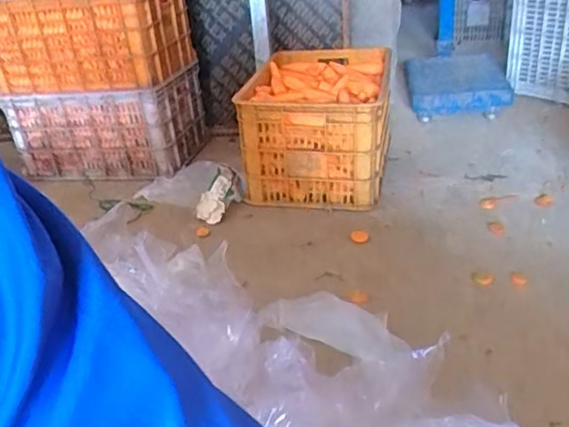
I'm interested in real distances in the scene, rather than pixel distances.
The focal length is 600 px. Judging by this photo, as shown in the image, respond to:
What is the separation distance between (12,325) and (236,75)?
194.4 centimetres

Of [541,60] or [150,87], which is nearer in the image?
[150,87]

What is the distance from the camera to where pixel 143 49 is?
5.349 feet

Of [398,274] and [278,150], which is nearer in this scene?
[398,274]

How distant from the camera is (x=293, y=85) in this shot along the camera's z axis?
1.72 m

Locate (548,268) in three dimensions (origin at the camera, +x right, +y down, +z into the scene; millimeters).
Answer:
(521, 109, 1178)

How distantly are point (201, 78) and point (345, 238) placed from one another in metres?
1.00

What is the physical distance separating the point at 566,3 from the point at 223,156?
1095 millimetres

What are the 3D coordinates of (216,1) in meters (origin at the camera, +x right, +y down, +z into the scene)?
(-0.241, -0.752, 2.119)

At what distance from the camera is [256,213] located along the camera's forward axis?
1.54m

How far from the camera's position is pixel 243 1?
2.06 metres

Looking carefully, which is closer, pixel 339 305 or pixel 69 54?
pixel 339 305

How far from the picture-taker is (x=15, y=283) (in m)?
0.20

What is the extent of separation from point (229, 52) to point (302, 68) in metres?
0.37

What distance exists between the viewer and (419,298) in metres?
1.22

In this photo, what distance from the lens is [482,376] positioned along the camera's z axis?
3.114ft

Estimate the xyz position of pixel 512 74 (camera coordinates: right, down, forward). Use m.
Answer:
(0.760, -0.465, 1.997)

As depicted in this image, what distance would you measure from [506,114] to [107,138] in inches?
49.13

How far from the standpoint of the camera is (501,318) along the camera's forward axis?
111.7 centimetres

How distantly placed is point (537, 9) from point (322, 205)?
2.840 ft

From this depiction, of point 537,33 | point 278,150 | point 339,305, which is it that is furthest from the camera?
point 537,33

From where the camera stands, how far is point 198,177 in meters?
1.64

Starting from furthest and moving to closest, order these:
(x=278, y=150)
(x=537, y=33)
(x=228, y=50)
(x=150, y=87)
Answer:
1. (x=228, y=50)
2. (x=537, y=33)
3. (x=150, y=87)
4. (x=278, y=150)
